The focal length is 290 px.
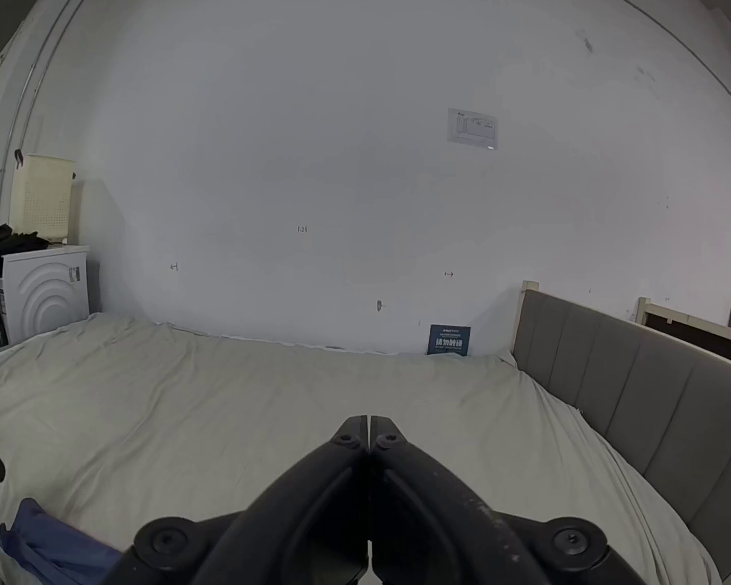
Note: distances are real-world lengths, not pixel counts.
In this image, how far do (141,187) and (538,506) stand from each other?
6.161 ft

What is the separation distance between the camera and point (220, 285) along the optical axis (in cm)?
119.4

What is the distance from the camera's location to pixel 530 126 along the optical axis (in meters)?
1.04

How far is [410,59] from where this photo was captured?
39.94 inches

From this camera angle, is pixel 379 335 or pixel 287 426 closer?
pixel 287 426

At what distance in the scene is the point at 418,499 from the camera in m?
0.06

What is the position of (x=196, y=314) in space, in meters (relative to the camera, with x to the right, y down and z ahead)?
(-0.790, 0.104, 1.219)

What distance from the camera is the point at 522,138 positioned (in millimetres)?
1055

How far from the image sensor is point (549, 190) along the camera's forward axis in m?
1.09

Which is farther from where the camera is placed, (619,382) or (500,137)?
(500,137)

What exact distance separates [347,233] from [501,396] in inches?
32.17

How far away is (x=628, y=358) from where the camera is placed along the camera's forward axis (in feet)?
1.51

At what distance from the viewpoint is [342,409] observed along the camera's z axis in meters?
0.69

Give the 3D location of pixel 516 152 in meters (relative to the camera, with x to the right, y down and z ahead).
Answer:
(0.658, -0.616, 1.068)

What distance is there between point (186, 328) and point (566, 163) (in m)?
1.87

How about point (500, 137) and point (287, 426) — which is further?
point (500, 137)

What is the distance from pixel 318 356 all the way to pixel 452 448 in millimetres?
619

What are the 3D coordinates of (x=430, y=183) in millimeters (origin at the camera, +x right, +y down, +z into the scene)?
(260, -442, 1108)

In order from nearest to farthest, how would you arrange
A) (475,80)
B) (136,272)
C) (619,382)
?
1. (619,382)
2. (475,80)
3. (136,272)

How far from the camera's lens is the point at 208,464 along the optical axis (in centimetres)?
42.7

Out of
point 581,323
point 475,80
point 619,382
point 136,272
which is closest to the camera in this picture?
point 619,382

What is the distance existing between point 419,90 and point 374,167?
1.354 feet

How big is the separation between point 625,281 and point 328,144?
63.35 inches
